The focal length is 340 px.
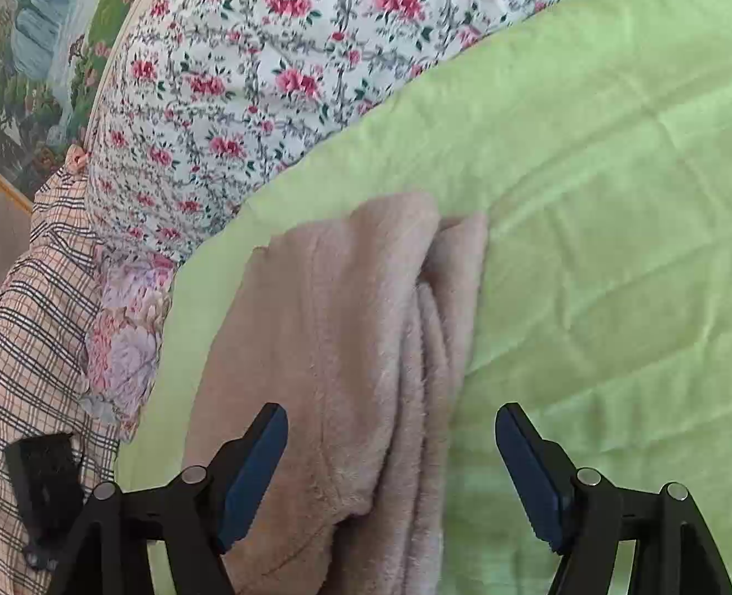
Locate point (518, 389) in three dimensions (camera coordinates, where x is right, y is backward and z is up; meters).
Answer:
(0.065, -0.133, -0.039)

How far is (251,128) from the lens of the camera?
379mm

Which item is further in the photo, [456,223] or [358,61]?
[358,61]

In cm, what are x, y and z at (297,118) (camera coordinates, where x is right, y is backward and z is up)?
(-8.5, -36.6, 21.5)

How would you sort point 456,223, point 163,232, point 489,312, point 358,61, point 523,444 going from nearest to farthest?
point 523,444
point 489,312
point 456,223
point 358,61
point 163,232

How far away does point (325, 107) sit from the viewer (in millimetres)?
343

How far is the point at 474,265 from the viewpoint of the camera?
0.18m

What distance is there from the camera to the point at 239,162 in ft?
1.41

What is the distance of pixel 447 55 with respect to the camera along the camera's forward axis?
26.0 centimetres

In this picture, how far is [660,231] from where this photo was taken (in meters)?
0.11

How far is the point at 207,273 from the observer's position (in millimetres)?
502

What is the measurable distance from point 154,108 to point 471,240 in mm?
443

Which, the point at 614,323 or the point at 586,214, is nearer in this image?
the point at 614,323

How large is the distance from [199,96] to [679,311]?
48.7cm

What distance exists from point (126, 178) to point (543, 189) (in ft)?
2.02

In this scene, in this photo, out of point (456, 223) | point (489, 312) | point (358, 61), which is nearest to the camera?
point (489, 312)

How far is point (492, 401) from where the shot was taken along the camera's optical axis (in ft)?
0.46

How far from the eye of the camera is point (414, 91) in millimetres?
270

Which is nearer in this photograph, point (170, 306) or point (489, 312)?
point (489, 312)

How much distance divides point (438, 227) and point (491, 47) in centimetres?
18.4

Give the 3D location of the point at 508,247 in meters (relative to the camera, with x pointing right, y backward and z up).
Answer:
(0.076, -0.172, 0.028)

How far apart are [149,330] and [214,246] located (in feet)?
1.03

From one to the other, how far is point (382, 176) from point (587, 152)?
176 millimetres
